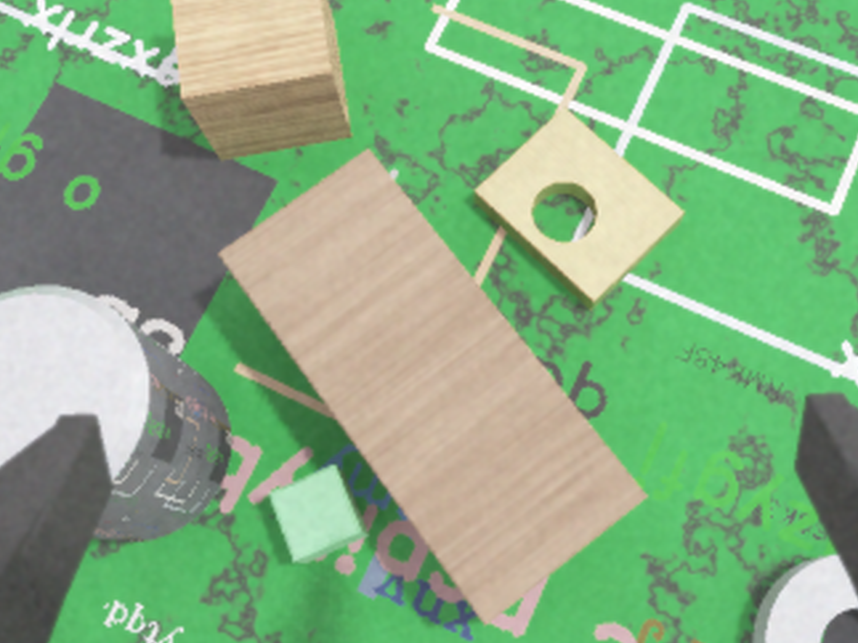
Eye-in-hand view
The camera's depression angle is 75 deg.
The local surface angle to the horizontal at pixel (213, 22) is 0 deg.
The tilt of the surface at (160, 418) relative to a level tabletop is 90 deg.
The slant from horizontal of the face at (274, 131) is 90 deg.
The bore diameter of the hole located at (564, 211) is 0.027 m.
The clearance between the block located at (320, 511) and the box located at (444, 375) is 0.011 m.
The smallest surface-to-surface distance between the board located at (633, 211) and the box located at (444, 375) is 0.031 m.
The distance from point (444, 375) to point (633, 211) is 0.117 m.
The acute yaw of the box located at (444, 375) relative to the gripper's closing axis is 55 deg.
